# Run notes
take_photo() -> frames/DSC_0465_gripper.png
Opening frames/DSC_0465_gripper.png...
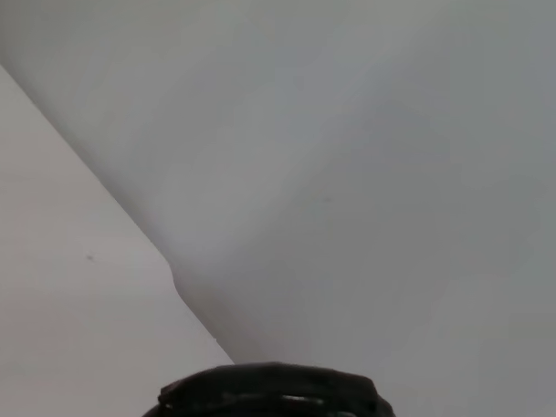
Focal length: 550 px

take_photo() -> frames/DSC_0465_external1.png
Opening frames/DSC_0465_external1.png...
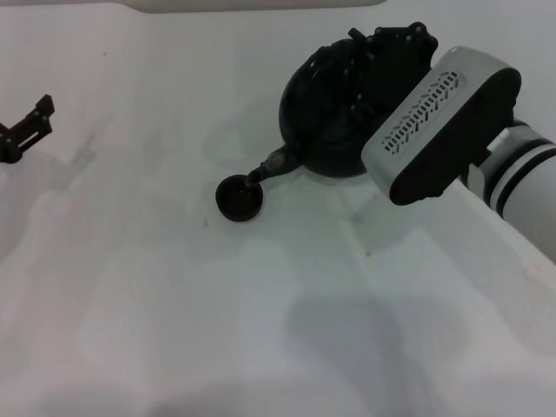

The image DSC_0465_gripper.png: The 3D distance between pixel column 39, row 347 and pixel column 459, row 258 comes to 0.307 m.
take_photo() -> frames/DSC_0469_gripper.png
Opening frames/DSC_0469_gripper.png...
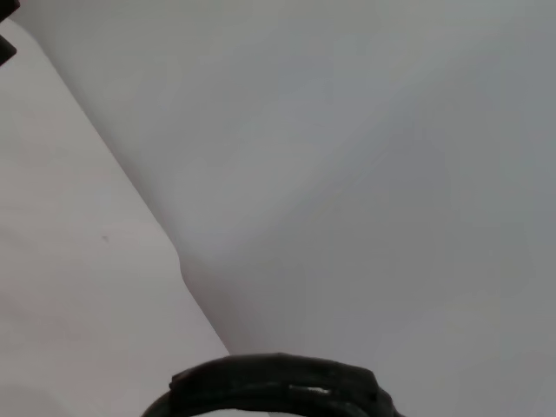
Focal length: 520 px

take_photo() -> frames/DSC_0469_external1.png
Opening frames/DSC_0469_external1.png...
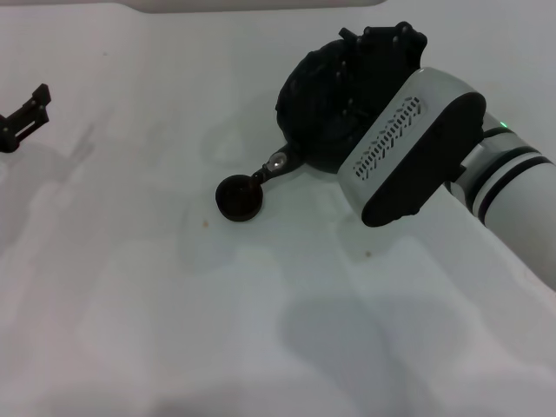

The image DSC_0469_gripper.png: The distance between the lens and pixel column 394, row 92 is 0.490 m.
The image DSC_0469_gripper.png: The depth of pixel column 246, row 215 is 0.534 m.
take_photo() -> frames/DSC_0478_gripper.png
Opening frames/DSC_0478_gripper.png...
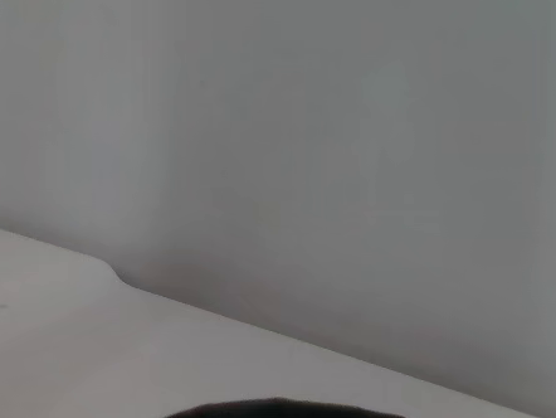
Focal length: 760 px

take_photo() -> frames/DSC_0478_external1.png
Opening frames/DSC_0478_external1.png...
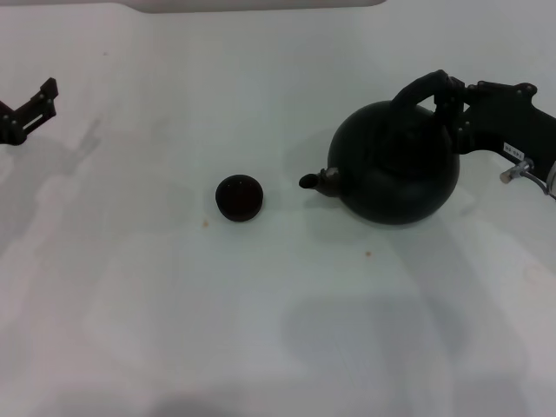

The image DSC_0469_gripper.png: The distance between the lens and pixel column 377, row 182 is 0.481 m.
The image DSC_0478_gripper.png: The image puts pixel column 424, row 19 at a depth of 0.447 m.
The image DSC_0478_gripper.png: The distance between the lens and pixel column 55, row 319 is 0.528 m.
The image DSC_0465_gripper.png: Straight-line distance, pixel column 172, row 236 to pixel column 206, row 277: 0.061 m.
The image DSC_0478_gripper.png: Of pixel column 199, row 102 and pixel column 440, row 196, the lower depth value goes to pixel column 440, row 196.
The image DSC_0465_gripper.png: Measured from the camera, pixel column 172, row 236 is 0.571 m away.
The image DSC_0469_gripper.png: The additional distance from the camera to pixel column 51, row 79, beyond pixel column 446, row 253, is 0.202 m.
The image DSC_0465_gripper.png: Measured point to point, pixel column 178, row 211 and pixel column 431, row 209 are 0.260 m apart.
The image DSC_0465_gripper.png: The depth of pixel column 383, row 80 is 0.483 m.
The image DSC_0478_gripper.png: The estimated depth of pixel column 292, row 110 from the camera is 0.510 m.
